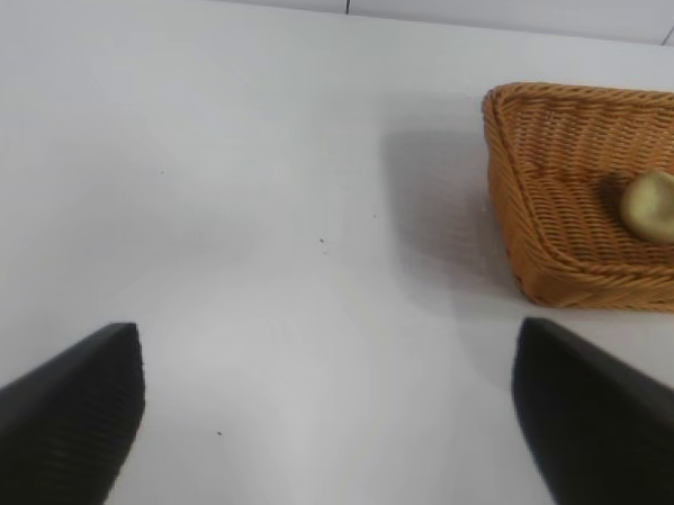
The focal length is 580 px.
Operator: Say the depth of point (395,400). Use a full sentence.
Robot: In camera coordinates, point (395,400) has a depth of 384 millimetres.
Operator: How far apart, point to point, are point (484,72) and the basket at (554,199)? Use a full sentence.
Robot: From point (484,72) to the basket at (554,199) it is 195 millimetres.
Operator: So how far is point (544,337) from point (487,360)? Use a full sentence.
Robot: Between point (544,337) and point (487,360), the distance is 314 millimetres.
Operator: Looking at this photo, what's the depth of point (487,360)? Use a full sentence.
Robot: The estimated depth of point (487,360) from the camera is 411 millimetres.
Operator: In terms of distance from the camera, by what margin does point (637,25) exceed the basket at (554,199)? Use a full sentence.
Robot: Along the optical axis, point (637,25) is offset behind the basket at (554,199) by 188 millimetres.
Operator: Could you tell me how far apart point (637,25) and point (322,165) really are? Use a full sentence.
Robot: distance from point (637,25) to point (322,165) is roughly 448 millimetres
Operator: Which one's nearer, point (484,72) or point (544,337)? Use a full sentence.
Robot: Weighing point (484,72) against point (544,337) for camera distance, the nearer is point (544,337).
